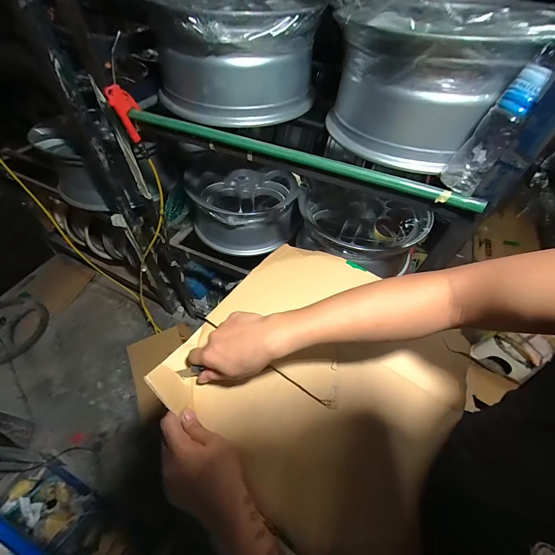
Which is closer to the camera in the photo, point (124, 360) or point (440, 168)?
point (440, 168)

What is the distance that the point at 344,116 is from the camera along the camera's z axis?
2.155 ft

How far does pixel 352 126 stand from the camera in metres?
0.626

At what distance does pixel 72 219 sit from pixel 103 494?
141.0 cm

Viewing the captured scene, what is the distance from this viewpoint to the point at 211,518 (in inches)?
12.00

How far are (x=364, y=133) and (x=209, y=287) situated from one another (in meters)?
1.220

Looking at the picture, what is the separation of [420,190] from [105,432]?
1.727 metres

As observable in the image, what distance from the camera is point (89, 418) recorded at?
1.385m

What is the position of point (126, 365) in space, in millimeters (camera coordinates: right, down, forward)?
(-846, 496, 1519)

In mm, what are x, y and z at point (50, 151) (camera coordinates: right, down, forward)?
(-846, -468, 1006)

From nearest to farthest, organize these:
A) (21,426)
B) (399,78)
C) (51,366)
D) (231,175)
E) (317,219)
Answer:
(399,78), (317,219), (231,175), (21,426), (51,366)

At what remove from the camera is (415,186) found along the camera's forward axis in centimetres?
54.0

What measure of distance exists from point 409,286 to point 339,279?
8.16 inches

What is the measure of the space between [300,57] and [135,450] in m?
1.530

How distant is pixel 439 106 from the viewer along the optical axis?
19.77 inches

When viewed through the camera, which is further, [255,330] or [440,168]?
[440,168]

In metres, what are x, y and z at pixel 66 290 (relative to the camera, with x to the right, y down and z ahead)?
(-1.440, 0.089, 1.840)

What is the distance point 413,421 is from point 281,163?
0.552 metres

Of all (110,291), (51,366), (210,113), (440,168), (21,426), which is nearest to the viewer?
(440,168)

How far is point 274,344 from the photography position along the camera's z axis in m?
0.330

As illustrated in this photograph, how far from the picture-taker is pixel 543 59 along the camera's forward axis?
388mm

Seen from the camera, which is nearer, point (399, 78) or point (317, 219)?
point (399, 78)

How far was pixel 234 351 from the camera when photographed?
0.343 m
